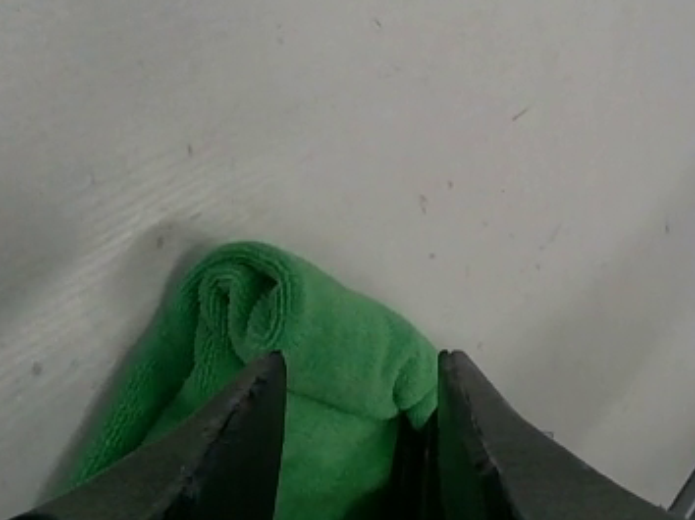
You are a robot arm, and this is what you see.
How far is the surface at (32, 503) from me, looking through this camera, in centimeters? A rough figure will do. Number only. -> 20
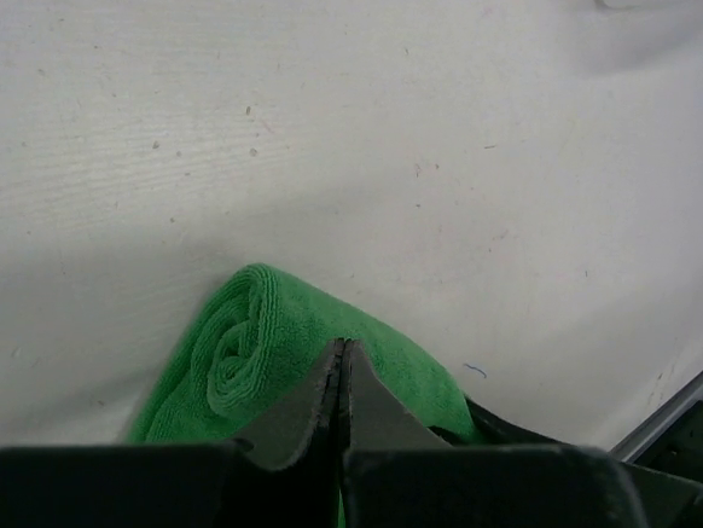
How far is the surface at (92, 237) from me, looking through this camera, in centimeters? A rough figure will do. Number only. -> 19
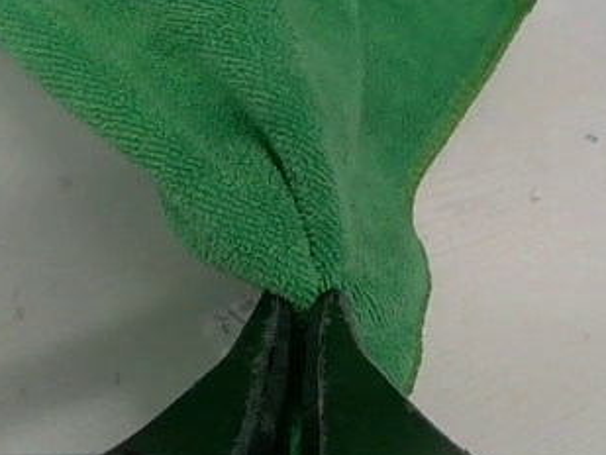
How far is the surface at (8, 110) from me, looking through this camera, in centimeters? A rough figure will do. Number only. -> 20
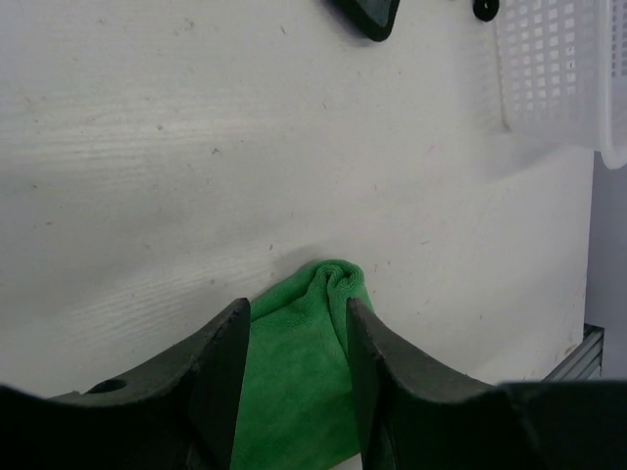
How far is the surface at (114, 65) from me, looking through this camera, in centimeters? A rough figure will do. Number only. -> 19
